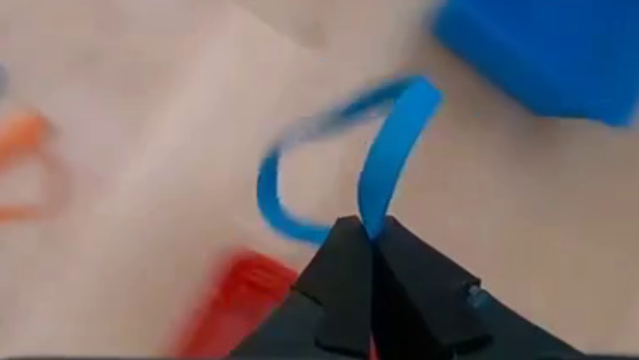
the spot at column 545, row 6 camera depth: 331 mm.
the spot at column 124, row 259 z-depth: 258 mm.
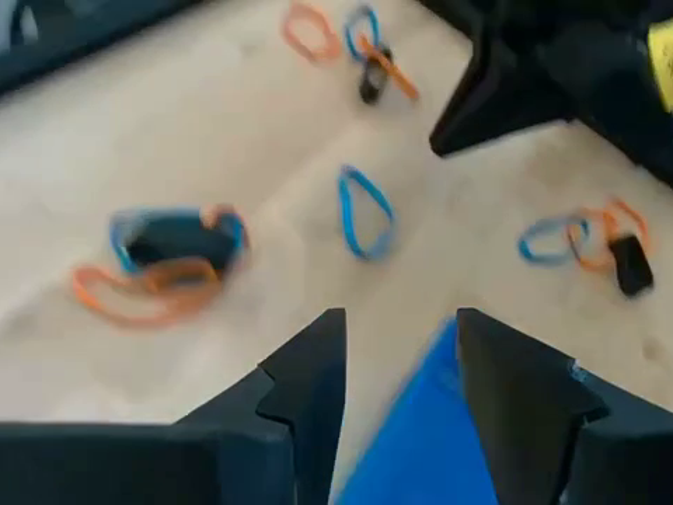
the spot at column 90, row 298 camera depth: 250 mm.
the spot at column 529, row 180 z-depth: 403 mm.
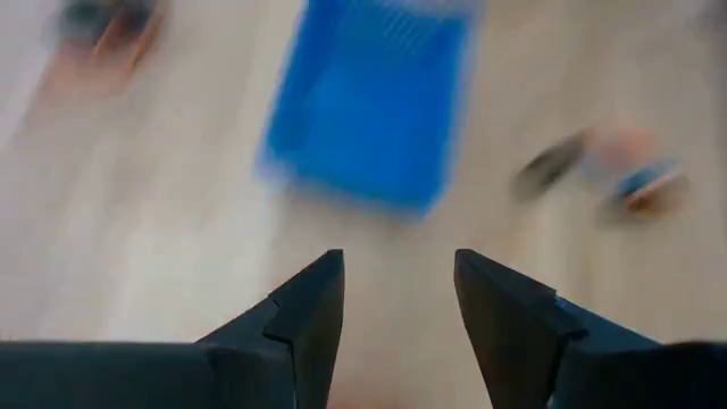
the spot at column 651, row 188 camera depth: 306 mm.
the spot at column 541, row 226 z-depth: 304 mm.
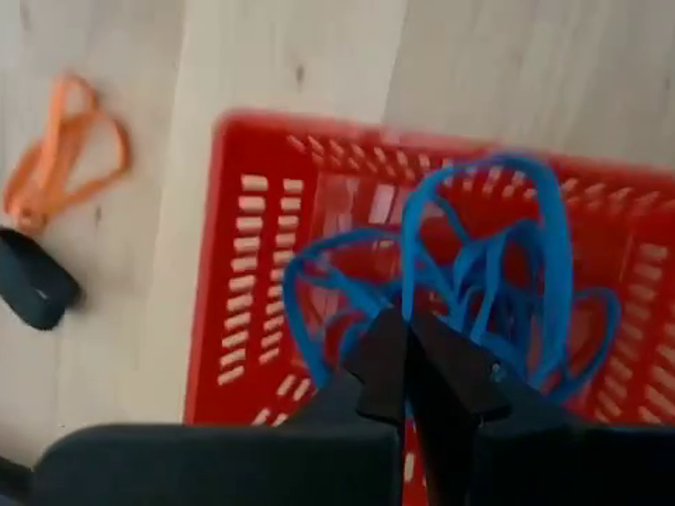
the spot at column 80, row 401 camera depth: 240 mm.
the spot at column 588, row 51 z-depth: 158 mm.
